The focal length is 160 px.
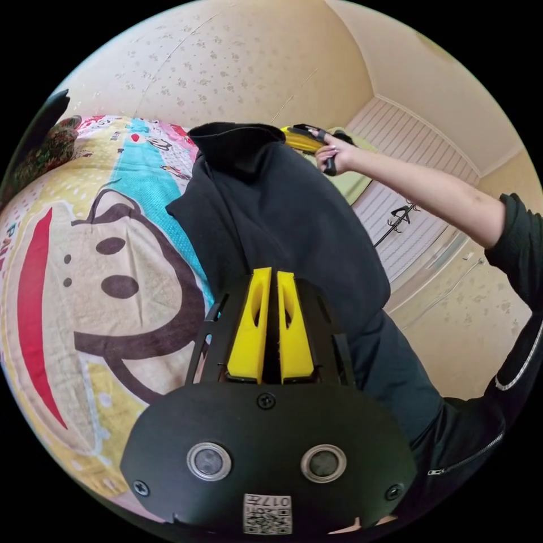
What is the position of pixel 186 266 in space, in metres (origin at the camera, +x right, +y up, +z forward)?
(-0.074, 0.010, 0.123)

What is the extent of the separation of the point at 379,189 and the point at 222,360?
2.578 metres

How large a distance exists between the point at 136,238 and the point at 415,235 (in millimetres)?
2586

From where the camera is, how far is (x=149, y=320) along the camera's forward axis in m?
0.077

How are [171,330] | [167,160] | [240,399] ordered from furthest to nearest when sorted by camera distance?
[167,160] → [171,330] → [240,399]

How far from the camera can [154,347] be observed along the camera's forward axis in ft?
0.228

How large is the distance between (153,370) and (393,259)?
8.360 ft

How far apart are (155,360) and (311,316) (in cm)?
9.1

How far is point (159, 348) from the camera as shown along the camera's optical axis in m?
0.071

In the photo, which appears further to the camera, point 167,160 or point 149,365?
point 167,160

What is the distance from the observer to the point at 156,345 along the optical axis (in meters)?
0.071

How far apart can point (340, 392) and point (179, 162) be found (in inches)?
20.24

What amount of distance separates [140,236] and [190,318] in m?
0.086

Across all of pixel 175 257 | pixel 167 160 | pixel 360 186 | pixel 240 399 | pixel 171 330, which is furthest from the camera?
pixel 360 186

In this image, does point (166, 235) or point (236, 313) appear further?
point (166, 235)

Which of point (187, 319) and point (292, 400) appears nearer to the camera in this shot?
point (292, 400)

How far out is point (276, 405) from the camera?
1.76 inches

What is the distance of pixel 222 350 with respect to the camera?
0.068m

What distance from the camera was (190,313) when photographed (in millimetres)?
99

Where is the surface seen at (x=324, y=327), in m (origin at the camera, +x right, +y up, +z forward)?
(0.027, -0.027, 0.080)

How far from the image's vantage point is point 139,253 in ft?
0.321

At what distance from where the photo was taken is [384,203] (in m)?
1.763

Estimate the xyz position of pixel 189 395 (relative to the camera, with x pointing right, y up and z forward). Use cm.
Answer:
(-3.2, -4.4, 4.5)
